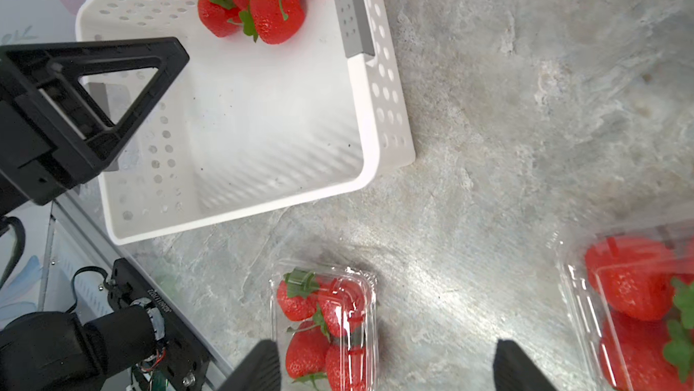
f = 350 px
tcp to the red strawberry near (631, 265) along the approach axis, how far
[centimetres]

7.1 centimetres.

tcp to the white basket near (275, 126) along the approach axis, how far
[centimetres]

24.0 centimetres.

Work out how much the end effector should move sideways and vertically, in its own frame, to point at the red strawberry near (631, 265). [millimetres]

118 millimetres to the right and 32 millimetres down.

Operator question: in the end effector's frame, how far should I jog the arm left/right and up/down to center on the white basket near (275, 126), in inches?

4.4 inches to the left and 1.1 inches down.

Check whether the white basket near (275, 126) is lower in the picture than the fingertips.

No.

